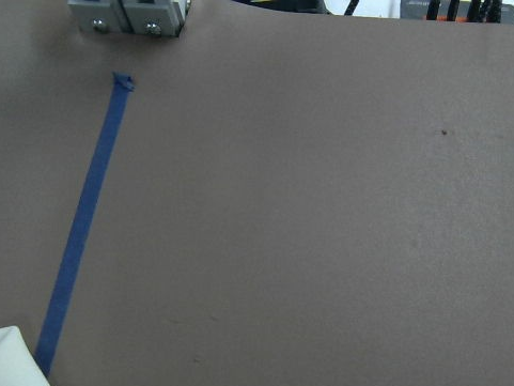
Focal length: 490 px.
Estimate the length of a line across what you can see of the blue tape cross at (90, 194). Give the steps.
Real size ≈ 17.2 cm
Opposite edges: (41, 370), (125, 75)
Apparent size = √((125 − 41)² + (370 − 75)²) = 307 px
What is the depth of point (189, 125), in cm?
28.0
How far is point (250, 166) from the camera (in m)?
0.269
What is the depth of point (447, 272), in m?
0.243
